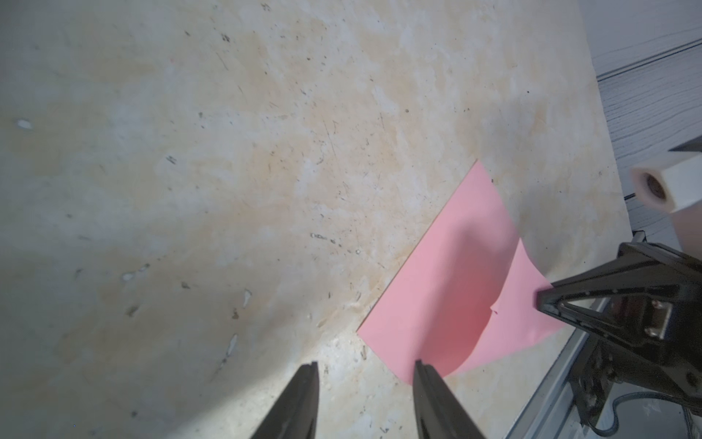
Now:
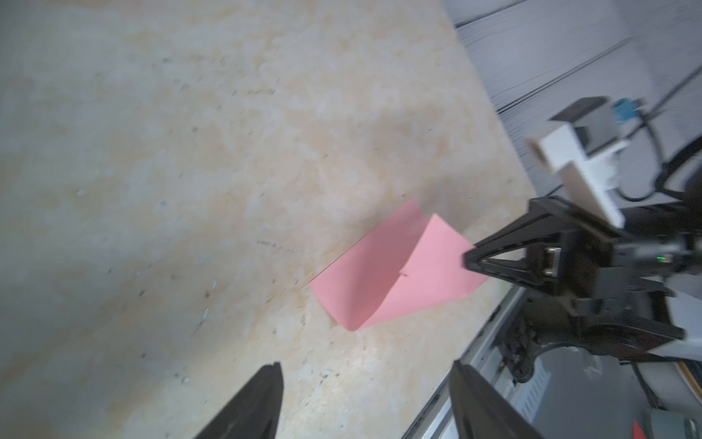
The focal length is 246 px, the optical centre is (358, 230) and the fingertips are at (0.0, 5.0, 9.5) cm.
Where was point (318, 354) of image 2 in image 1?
[379, 400]
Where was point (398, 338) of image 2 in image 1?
[470, 375]
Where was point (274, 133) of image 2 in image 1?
[341, 64]
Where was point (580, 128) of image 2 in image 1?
out of view
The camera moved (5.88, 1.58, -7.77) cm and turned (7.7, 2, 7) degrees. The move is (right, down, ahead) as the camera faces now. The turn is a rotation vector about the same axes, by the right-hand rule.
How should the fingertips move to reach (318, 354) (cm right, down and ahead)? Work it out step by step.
Match in image 1: (379, 400)
Lens distortion: small
With the camera's turn undone = (379, 400) rotated by (-7.7, -2, -7) degrees = (397, 449)
Disparity in y = 449 − 354 = 95 px
Pixels from centre = 449 − 230 = 219 px
Depth = (focal length × move down − pixels from centre × move ahead) ÷ disparity = (246 × 1.58 − 219 × (-7.77)) ÷ 95 = (388.68 − (-1701.63)) ÷ 95 = 2090.31 ÷ 95 = 22.0 cm
Right of the camera ≈ -3.6 cm
Down from the camera ≈ 10.3 cm
Offset = (right, down, depth) − fingertips = (-3.6, 10.3, 22.0) − (0.0, 5.0, 9.5) = (-3.6, 5.3, 12.5) cm
Between the fingers? no
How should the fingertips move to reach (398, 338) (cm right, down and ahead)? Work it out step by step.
Match in image 1: (470, 375)
Lens distortion: small
With the camera's turn undone = (470, 375) rotated by (-7.7, -2, -7) degrees = (489, 404)
Disparity in x = 489 − 398 = 91 px
Pixels from centre = 489 − 358 = 131 px
Depth = (focal length × move right − pixels from centre × move ahead) ÷ disparity = (246 × 5.88 − 131 × (-7.77)) ÷ 91 = (1446.48 − (-1017.87)) ÷ 91 = 2464.35 ÷ 91 = 27.1 cm
Right of the camera ≈ 4.4 cm
Down from the camera ≈ 11.1 cm
Offset = (right, down, depth) − fingertips = (4.4, 11.1, 27.1) − (0.0, 5.0, 9.5) = (4.4, 6.1, 17.6) cm
Between the fingers? no
